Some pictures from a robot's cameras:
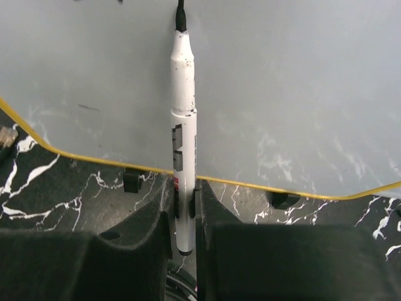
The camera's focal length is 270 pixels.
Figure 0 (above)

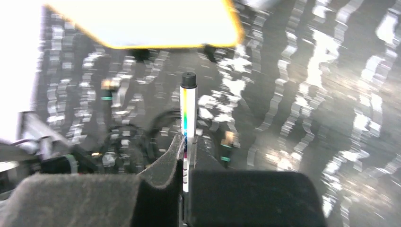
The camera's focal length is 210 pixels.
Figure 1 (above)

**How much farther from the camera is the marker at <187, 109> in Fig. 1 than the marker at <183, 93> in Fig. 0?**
0.031 m

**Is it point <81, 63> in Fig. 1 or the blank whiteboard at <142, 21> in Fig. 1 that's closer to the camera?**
the blank whiteboard at <142, 21> in Fig. 1

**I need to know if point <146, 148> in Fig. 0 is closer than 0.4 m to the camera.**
yep

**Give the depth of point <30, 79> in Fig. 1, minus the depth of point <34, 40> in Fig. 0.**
0.512 m

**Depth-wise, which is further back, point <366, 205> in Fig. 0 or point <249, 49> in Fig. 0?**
point <366, 205> in Fig. 0

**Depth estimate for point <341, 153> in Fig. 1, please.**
0.237 m

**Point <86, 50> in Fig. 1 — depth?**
0.467 m

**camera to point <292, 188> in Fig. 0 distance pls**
0.248 m

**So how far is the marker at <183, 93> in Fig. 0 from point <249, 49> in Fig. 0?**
0.028 m

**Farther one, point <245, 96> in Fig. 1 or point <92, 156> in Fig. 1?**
point <92, 156> in Fig. 1

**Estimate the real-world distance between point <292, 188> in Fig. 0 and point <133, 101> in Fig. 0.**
0.173 m

